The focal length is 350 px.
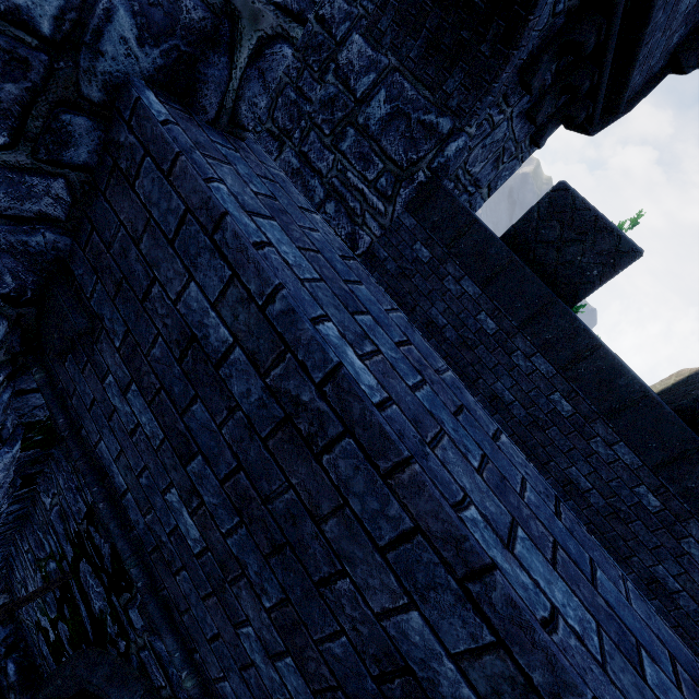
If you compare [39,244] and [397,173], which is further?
[397,173]

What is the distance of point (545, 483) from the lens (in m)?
1.97

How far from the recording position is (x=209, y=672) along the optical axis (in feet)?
7.75

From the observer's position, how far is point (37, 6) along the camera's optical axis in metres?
1.56

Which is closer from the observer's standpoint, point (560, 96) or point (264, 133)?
point (560, 96)

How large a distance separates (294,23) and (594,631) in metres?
3.34

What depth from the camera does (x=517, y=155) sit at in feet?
20.7

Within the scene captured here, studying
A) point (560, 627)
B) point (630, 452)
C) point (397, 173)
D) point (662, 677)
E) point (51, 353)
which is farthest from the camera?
point (397, 173)

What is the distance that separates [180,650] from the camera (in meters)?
2.46

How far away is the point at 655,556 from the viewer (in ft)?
13.1

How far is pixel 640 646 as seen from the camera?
1.48 m

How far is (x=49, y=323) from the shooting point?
106 inches

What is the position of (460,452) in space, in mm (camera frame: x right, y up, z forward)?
(496, -461, 1562)

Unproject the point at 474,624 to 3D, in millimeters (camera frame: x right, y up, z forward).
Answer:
(471, -1035, 1317)

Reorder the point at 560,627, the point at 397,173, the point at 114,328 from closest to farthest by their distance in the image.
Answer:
the point at 560,627 → the point at 114,328 → the point at 397,173

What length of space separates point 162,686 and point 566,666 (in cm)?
472

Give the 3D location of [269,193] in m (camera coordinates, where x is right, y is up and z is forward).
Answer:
(-0.49, 0.95, 2.13)

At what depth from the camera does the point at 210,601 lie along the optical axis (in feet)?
7.32

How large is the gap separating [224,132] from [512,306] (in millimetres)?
3654

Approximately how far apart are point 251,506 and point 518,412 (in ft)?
12.4

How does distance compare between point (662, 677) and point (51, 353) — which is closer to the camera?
point (662, 677)

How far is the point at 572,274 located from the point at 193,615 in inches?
209

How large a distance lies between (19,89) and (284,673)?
335 centimetres
